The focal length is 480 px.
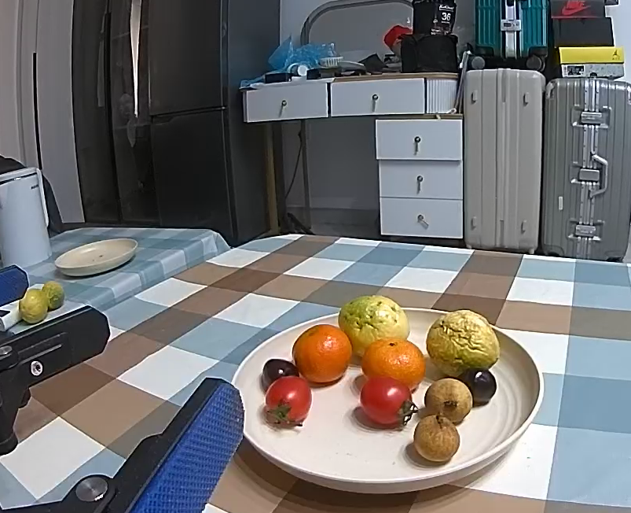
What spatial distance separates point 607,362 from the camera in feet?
1.014

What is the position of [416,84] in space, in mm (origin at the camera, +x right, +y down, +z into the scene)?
(373, -671, 1767)

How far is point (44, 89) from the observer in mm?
2833

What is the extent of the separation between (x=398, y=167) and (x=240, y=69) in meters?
0.920

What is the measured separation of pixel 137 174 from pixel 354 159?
122.9 cm

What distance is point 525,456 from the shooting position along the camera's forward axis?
23.7 cm

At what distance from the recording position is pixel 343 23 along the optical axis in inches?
88.16

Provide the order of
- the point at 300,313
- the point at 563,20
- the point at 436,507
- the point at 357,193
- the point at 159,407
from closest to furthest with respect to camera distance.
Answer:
the point at 436,507, the point at 159,407, the point at 300,313, the point at 563,20, the point at 357,193

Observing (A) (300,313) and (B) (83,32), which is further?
(B) (83,32)

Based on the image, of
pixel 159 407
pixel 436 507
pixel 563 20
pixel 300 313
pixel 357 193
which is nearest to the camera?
pixel 436 507

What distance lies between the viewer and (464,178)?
177.5 cm

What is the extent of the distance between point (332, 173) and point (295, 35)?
0.779 m

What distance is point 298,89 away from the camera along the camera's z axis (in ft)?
6.352

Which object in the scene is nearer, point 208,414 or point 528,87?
point 208,414

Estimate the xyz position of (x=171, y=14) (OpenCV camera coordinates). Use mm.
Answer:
(-786, -1169, 2127)

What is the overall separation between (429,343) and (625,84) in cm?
162.7

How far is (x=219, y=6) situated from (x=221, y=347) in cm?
201.6

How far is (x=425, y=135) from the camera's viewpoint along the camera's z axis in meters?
1.787

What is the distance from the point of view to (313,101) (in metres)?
1.928

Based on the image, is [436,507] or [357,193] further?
[357,193]

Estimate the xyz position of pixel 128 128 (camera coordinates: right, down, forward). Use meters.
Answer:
(-1.099, -0.698, 2.540)

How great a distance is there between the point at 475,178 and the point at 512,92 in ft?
1.197

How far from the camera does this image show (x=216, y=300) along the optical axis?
516mm
